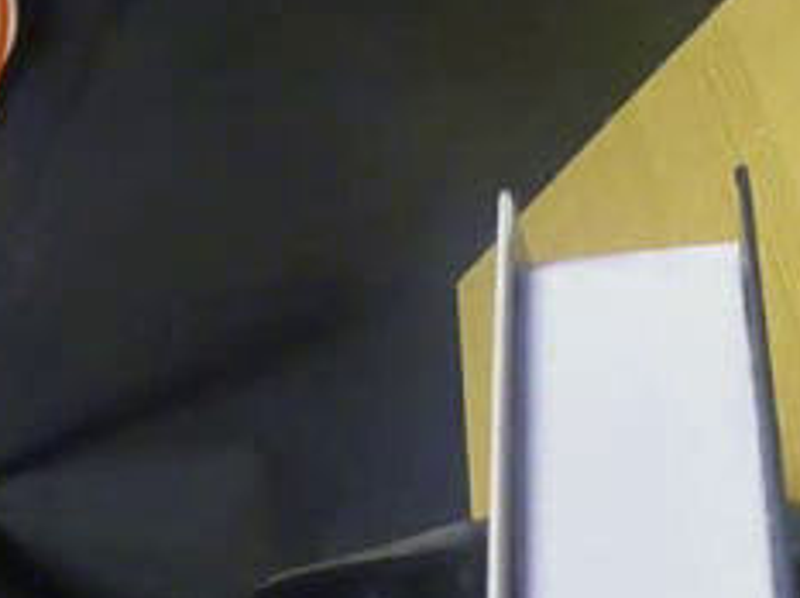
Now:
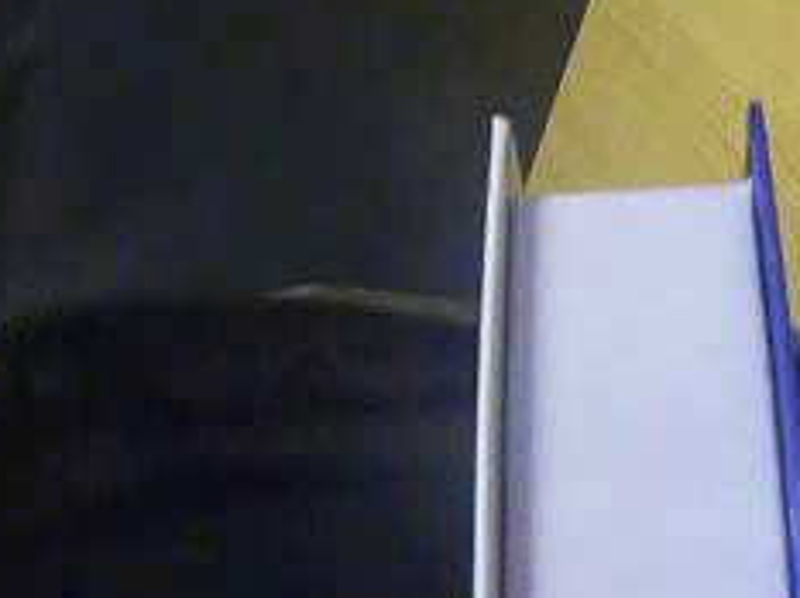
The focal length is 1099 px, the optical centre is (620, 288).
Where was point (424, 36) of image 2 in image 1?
[516, 13]
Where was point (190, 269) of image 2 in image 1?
[237, 149]
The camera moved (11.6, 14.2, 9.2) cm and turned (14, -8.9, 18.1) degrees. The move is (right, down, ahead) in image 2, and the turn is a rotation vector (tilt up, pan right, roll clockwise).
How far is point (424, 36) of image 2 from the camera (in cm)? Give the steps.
Match in image 1: (516, 13)
Lens distortion: too large to triangulate
Estimated depth ~ 58.5 cm
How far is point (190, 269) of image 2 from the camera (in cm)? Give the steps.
Match in image 1: (237, 149)
Lens distortion: too large to triangulate
Estimated depth ~ 60.5 cm
